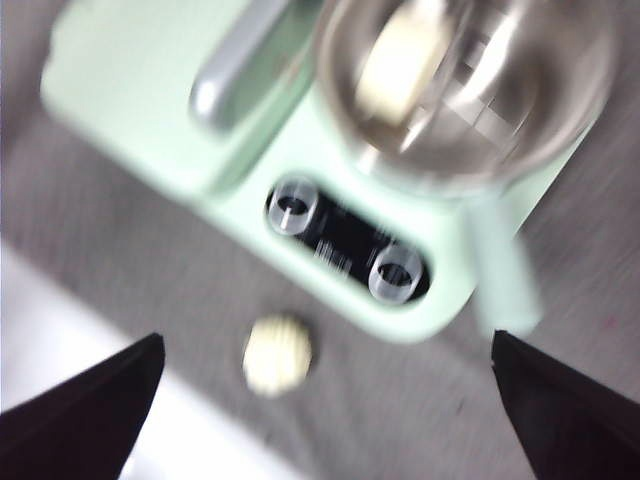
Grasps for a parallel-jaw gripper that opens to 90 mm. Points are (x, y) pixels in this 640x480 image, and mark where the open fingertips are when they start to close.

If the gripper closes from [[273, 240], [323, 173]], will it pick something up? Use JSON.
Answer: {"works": true}

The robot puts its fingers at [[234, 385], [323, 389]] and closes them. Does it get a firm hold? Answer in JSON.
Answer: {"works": false, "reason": "slips"}

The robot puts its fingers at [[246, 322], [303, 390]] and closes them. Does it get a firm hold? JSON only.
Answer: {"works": true}

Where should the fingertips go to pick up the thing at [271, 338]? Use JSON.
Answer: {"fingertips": [[228, 352], [331, 358]]}

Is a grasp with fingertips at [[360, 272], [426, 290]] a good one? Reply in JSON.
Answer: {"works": true}

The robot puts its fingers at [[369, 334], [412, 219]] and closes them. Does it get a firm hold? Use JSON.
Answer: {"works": false, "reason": "slips"}

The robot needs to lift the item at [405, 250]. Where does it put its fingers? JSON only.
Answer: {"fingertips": [[356, 266], [434, 278]]}

